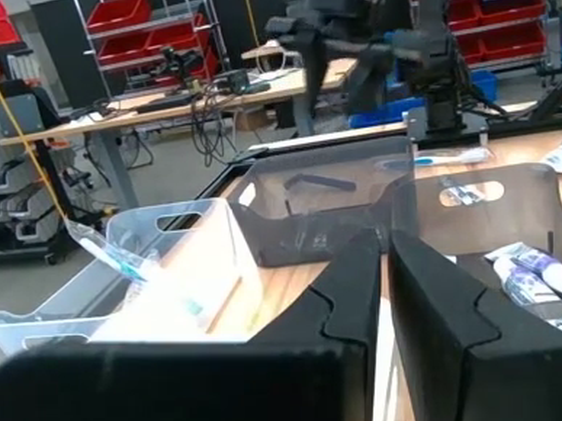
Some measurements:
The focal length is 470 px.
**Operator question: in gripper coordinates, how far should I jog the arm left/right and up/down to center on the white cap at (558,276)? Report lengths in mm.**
right 145, down 129

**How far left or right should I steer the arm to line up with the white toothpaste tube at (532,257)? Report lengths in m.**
right 0.138

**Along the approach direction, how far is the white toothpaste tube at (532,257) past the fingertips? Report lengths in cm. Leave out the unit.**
22.6

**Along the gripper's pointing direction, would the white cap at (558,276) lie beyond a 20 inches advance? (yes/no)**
No

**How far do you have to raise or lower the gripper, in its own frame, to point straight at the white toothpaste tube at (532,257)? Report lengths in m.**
down 0.132

